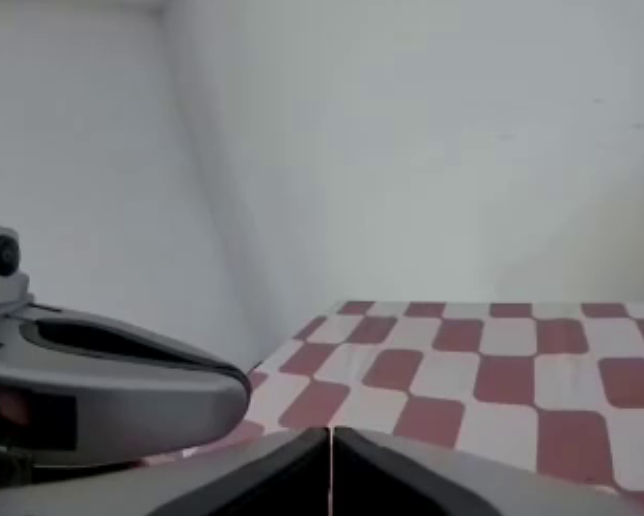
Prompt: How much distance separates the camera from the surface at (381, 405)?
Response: 0.331 m.

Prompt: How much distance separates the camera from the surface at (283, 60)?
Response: 1.032 m.

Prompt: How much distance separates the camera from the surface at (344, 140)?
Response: 1.038 m.

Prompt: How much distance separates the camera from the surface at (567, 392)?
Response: 0.258 m.

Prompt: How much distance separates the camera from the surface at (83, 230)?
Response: 0.979 m.

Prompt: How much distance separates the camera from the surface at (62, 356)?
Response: 0.083 m.

